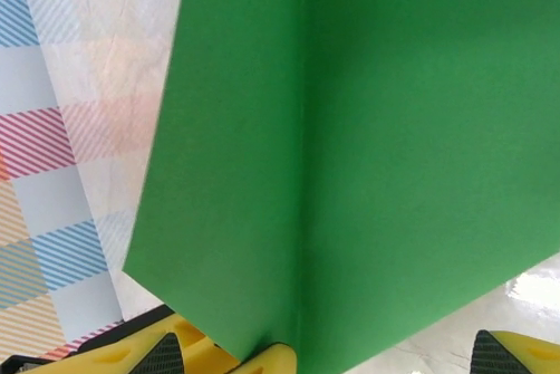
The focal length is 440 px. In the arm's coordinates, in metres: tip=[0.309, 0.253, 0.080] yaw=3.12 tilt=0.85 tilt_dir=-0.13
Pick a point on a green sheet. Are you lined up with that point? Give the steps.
Green sheet: pixel (414, 143)
Spot straight below the gripper: (492, 246)
Gap right in the image: about -0.030 m
Gap up in the image: about 0.027 m
Image right, in the arm's axes = (cos(yaw), sin(yaw)) = (cos(3.12), sin(3.12)) = (-1.000, 0.022)
Image up, in the arm's axes = (-sin(yaw), cos(yaw)) = (-0.022, -1.000)
Move = gap right * image right + gap up * image up = -0.030 * (-1.000, 0.022) + 0.027 * (-0.022, -1.000) = (0.029, -0.028) m
Goal = tip + move = (0.309, 0.253) + (0.029, -0.028) = (0.338, 0.225) m
Distance to move = sqrt(0.029^2 + (-0.028)^2) = 0.040 m
Lined up (within 0.02 m)? 0.040 >= 0.02, so no
